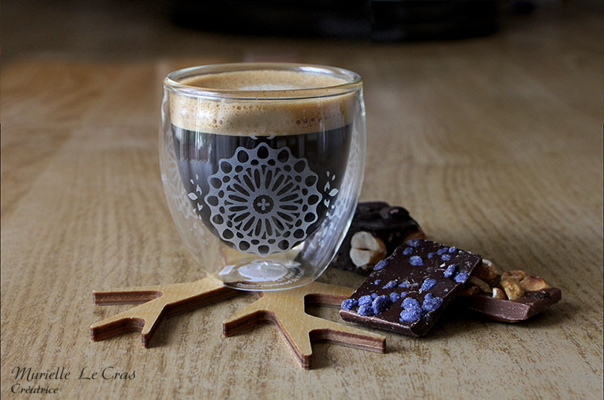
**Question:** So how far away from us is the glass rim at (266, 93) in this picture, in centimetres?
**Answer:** 37.9 centimetres

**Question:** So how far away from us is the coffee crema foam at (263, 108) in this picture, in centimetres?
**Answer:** 38.1 centimetres

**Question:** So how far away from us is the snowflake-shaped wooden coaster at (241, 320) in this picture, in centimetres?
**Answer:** 38.1 centimetres

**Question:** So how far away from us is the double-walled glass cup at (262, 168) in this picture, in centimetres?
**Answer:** 38.8 centimetres

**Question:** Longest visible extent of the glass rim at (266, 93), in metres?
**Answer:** 0.076 metres

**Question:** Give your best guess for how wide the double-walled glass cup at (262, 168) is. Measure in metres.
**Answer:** 0.078 metres

